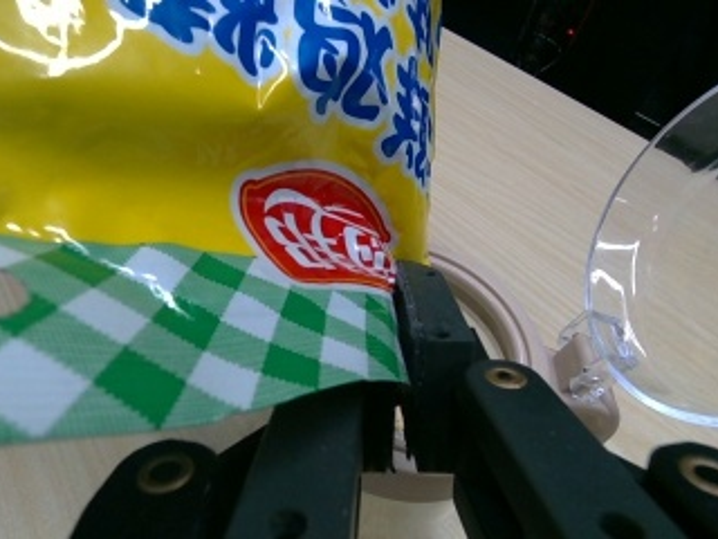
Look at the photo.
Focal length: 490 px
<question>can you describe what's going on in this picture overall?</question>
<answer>a black gripper is at the edge of a shiny yellow bag with blue lettering, a red logo and a green and white checked pattern. behind it on a light wood-look table is a beige round container with its clear lid flipped open. the area past the table is dark.</answer>
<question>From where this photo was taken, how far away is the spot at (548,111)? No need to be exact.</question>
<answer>~498 mm</answer>
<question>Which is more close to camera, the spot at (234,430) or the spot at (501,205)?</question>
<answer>The spot at (234,430)</answer>
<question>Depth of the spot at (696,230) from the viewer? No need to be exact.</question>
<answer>~135 mm</answer>
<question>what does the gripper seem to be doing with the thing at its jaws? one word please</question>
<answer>holding</answer>
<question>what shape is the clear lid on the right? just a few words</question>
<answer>round, like a disc</answer>
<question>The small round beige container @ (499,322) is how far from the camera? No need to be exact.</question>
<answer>~149 mm</answer>
